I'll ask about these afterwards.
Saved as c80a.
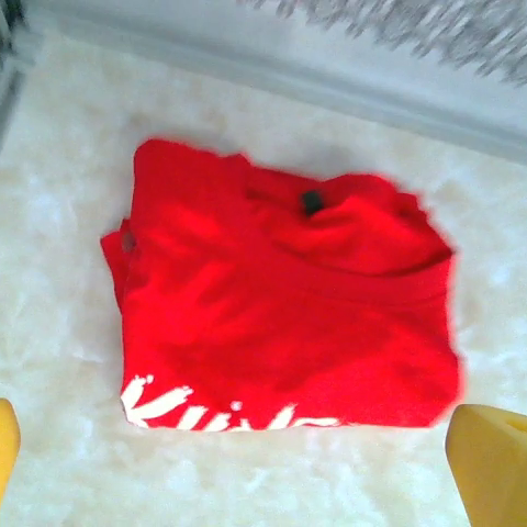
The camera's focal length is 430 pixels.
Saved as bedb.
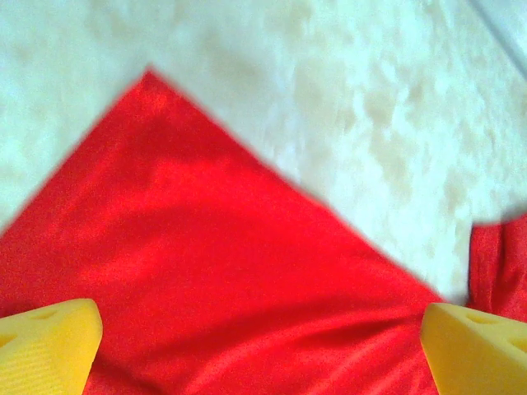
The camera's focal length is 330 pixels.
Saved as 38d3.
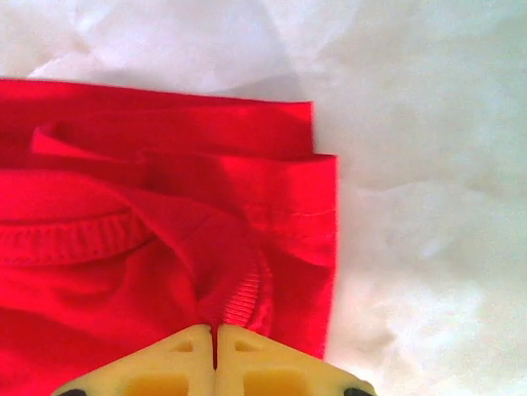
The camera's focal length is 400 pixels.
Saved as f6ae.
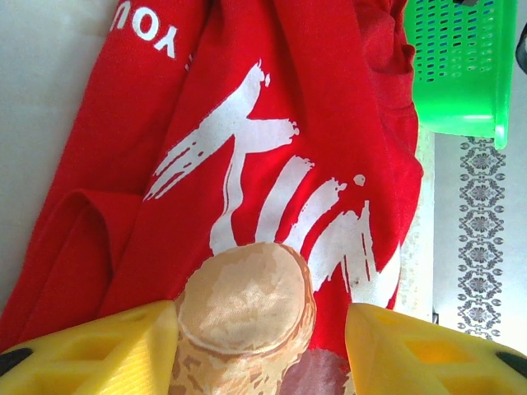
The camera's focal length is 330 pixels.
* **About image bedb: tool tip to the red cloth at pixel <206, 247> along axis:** 0.11 meters
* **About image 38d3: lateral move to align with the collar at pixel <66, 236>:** Left: 0.04 meters
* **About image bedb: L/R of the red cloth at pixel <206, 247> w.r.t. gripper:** Left
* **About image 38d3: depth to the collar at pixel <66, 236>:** 0.12 meters
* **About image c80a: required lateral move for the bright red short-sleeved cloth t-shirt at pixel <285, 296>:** Right
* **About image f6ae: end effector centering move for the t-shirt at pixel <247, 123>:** Left: 0.00 meters; up: 0.05 meters
